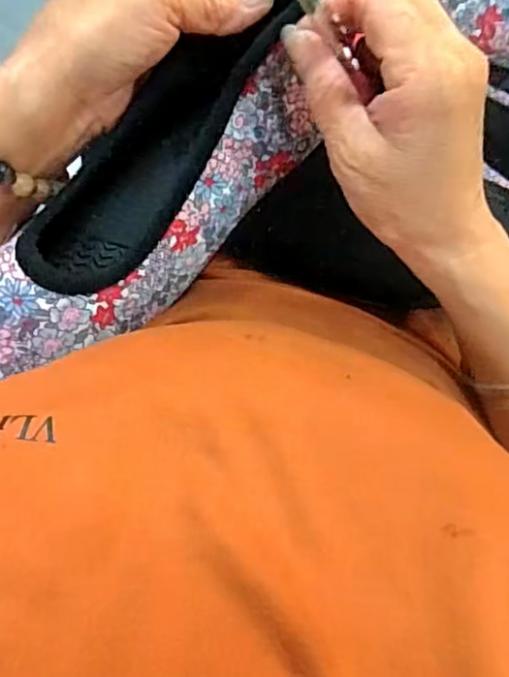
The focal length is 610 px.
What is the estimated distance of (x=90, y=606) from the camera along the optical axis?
0.569 ft

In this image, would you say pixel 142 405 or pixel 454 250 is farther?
pixel 454 250

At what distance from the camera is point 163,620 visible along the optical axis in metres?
0.178

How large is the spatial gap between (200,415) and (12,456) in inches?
2.58

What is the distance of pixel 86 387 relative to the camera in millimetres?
214

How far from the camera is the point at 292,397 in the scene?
0.789ft

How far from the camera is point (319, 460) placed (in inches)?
8.94

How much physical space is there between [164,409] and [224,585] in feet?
0.210

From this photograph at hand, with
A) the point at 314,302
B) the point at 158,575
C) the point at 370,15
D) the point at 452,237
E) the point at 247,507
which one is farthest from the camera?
the point at 314,302

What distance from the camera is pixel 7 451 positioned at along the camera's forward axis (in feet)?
0.635

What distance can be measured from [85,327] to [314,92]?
0.458 feet

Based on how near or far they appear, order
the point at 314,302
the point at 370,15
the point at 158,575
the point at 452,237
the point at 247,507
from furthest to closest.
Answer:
the point at 314,302, the point at 452,237, the point at 370,15, the point at 247,507, the point at 158,575

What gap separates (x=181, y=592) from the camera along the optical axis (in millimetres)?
185

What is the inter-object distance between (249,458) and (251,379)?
0.034 meters

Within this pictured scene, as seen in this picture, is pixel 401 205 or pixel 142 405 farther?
pixel 401 205

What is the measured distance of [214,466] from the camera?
213 millimetres

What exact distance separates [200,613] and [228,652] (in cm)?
1.4

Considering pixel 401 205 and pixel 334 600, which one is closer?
pixel 334 600

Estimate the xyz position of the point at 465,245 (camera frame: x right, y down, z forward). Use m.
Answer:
(0.089, -0.039, 0.263)

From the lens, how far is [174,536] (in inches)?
7.69

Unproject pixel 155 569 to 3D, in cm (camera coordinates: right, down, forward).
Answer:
(-3.1, 7.2, 18.6)

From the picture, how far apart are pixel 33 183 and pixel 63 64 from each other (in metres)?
0.055

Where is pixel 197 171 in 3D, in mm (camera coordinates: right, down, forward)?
(-25, -72, 269)
